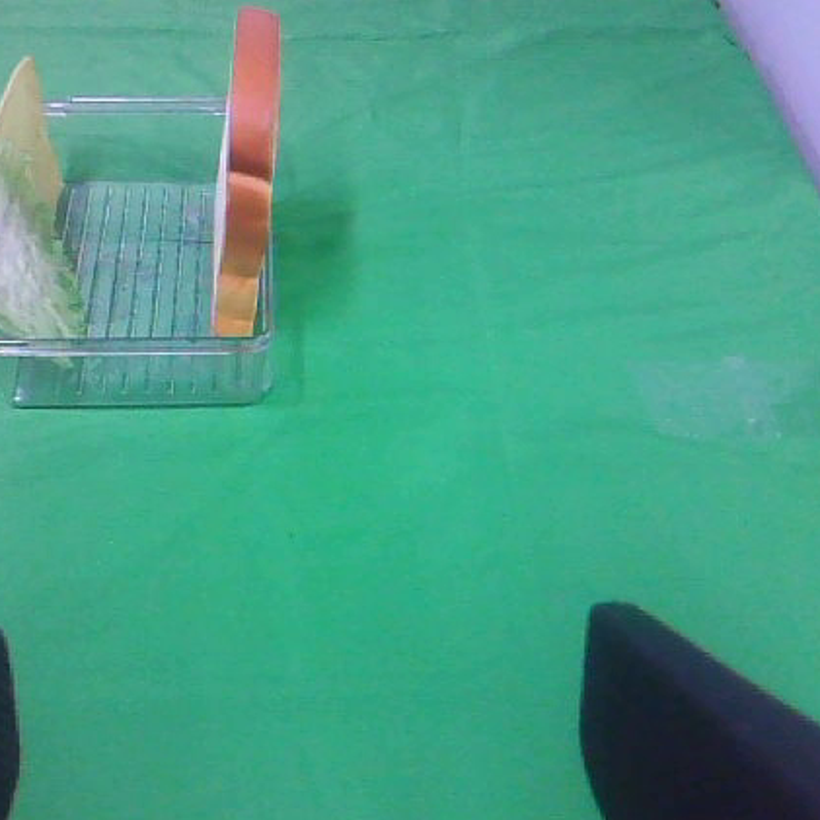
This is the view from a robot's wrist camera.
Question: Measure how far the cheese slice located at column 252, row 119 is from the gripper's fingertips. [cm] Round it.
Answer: 32 centimetres

